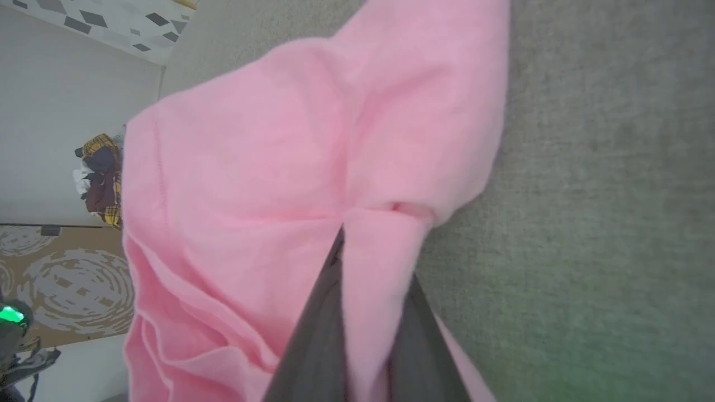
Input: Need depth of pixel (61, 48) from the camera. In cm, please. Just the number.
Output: 134.1
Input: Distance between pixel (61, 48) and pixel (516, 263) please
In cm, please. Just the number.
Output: 218.4
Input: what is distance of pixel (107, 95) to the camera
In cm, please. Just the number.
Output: 152.4
